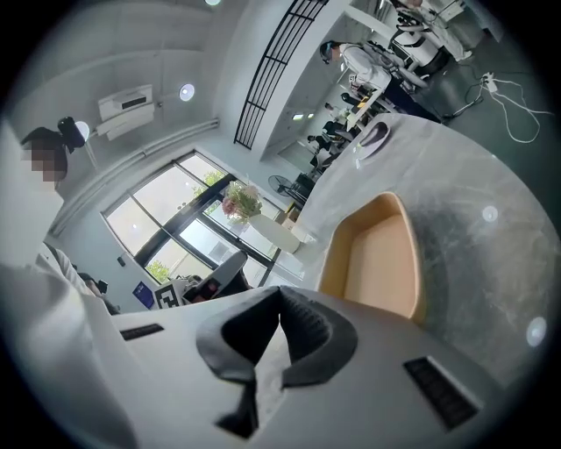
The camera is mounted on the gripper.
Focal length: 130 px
the spot at pixel [262, 181] distance to camera = 381 cm
estimated 3D distance, the spot at pixel [171, 146] to the spot at pixel [290, 154] = 442 cm
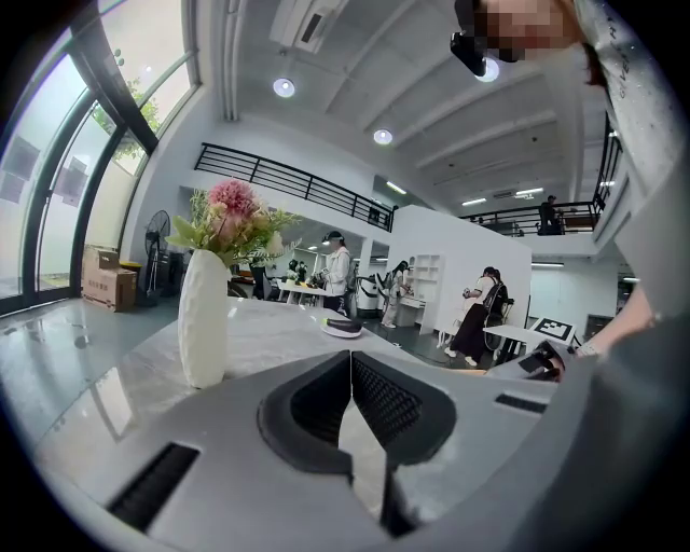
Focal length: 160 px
the spot at pixel [299, 162] distance to camera = 371 cm
estimated 3D distance, the spot at pixel [299, 162] to the spot at pixel [303, 126] = 122 cm
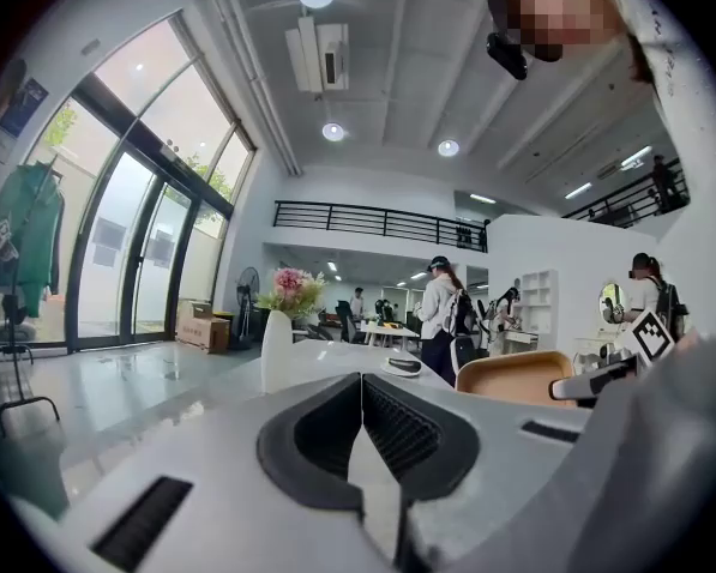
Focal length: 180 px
the spot at pixel [252, 350] distance to camera = 267 cm
estimated 3D distance, the spot at pixel [493, 143] to the spot at pixel [252, 350] = 777 cm
